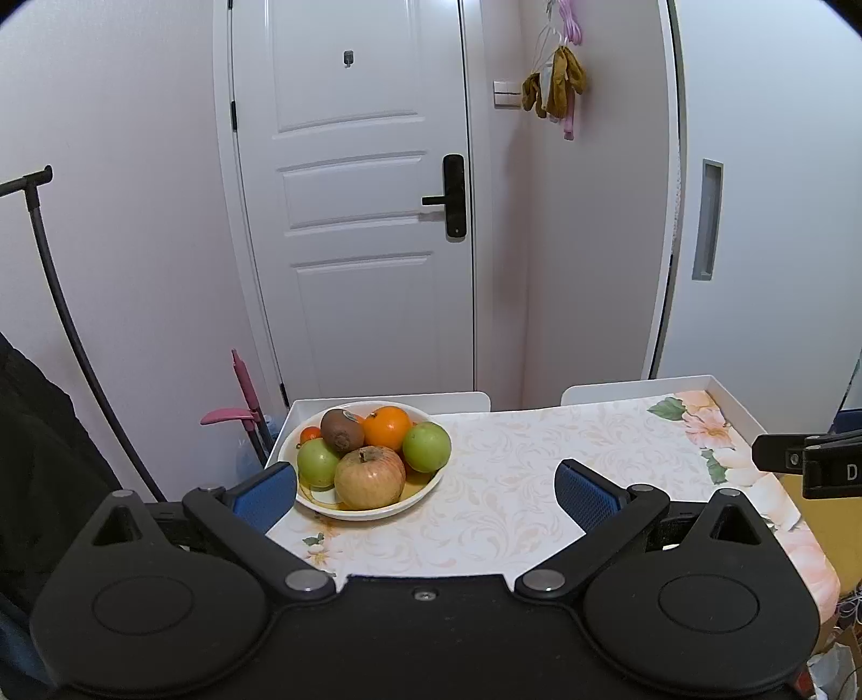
How wide do my fingers need to spread to hold the yellow-red apple located at column 369, row 477 in centimetres? Answer in JSON.
=> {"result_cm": 7.3}
How wide do my fingers need to spread to hold the kiwi located at column 341, row 429 in centimetres? Answer in JSON.
=> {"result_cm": 4.3}
What is the distance between the camera and the kiwi located at column 341, row 429 in centimetres? Answer in JSON.
=> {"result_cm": 41.3}
From where this photo was taken, how far away is the white panelled door located at column 356, row 216 in centimetres? Answer in JSON.
=> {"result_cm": 125.0}
Depth reading at the black handle located at column 450, row 198 in centimetres? Answer in JSON.
=> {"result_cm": 121.2}
